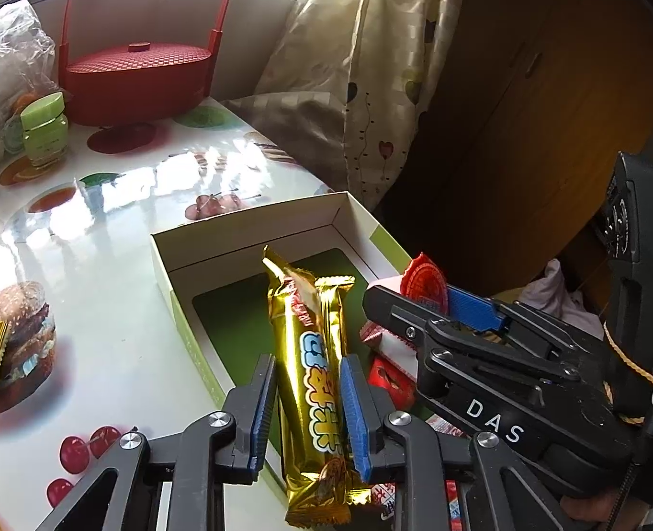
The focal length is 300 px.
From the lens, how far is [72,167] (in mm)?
189

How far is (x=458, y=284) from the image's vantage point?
918 mm

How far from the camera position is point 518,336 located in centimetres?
13.5

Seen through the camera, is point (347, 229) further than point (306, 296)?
Yes

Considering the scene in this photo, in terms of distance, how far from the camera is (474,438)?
0.06m

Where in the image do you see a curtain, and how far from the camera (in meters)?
(385,86), 0.514 meters

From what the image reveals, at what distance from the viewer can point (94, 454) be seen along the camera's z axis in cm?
8.3

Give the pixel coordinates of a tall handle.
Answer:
(220,13)

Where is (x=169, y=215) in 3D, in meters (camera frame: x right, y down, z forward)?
(-0.115, -0.039, 0.194)

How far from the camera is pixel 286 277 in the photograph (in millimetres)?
135

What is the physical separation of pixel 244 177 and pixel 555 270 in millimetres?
854

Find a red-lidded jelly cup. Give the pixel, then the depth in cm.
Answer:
(425,283), 15.4 cm

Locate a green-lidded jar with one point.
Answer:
(45, 130)

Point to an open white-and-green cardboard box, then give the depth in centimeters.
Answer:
(251, 228), 18.2 centimeters

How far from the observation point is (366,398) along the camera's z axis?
0.09 meters

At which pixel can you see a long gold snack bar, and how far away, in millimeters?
(308, 350), 110 millimeters

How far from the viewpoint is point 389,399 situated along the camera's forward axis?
8.8 cm

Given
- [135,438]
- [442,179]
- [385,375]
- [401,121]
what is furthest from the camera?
[442,179]

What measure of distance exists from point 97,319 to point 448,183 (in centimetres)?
89.1

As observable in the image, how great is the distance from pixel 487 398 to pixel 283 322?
0.08m

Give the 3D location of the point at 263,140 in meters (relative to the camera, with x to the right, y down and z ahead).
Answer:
(-0.070, -0.145, 0.312)

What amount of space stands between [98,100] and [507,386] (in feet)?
1.36

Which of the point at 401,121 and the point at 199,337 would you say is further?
the point at 401,121
